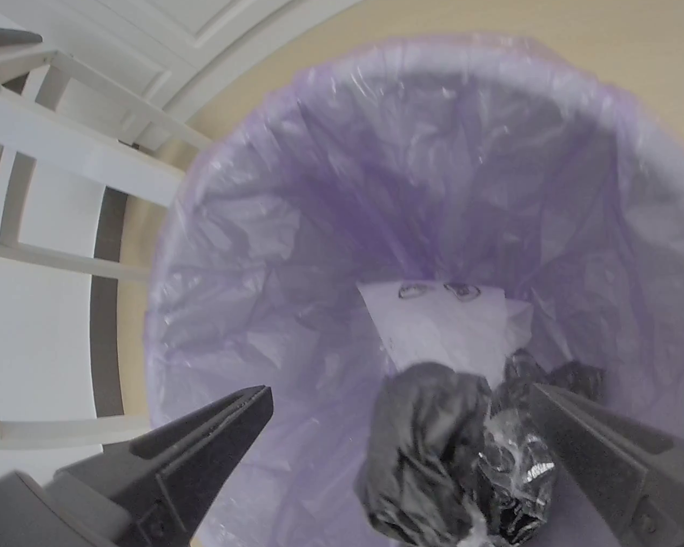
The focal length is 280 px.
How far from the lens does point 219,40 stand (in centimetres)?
49.6

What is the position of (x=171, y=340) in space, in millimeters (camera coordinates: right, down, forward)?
(-87, 34, 134)

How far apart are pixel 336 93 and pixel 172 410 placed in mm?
164

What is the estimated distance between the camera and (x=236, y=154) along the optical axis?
0.119 meters

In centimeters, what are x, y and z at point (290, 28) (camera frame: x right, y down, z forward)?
(-14.0, -54.1, 50.1)

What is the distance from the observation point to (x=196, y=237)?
130 mm

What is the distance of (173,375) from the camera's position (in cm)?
13.3

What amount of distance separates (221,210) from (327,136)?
0.060m

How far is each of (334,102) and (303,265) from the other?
92 mm

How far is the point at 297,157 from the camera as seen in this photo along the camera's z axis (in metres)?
0.122

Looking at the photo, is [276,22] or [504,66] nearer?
[504,66]

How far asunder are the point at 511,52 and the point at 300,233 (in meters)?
0.126

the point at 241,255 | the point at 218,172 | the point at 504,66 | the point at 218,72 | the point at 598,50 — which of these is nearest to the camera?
the point at 504,66

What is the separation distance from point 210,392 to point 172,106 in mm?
847

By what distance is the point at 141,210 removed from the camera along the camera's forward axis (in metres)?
0.825

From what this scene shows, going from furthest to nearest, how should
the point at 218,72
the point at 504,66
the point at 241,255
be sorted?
the point at 218,72
the point at 241,255
the point at 504,66

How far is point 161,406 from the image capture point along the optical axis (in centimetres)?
12.8

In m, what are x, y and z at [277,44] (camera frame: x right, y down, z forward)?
(-0.174, -0.528, 0.538)

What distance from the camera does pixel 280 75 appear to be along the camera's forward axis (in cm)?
51.7

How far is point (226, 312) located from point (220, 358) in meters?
0.026

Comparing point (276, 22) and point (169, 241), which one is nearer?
point (169, 241)

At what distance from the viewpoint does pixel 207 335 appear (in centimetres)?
14.3
